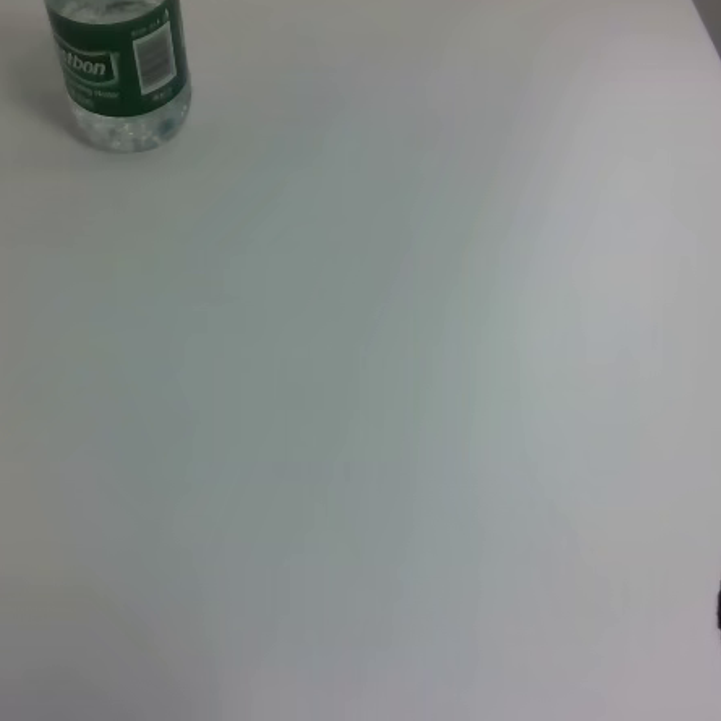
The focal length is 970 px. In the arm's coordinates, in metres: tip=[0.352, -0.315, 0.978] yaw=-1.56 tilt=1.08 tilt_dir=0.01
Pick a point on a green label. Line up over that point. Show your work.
Green label: pixel (115, 63)
Going straight down, the gripper lands: below the picture
Error right in the picture: about -0.083 m
Error up in the picture: about 0.329 m
Picture right, in the arm's axes = (cos(yaw), sin(yaw)) = (cos(-1.56), sin(-1.56)) = (0.011, -1.000)
Picture up, in the arm's axes = (-sin(yaw), cos(yaw)) = (1.000, 0.011)
Move = error right * picture right + error up * picture up = -0.083 * (0.011, -1.000) + 0.329 * (1.000, 0.011) = (0.328, 0.087) m
Goal = tip + move = (0.352, -0.315) + (0.328, 0.087) = (0.680, -0.228) m
Distance to move = sqrt(0.328^2 + 0.087^2) = 0.339 m
Lined up to begin with (within 0.02 m)? 0.339 >= 0.02, so no
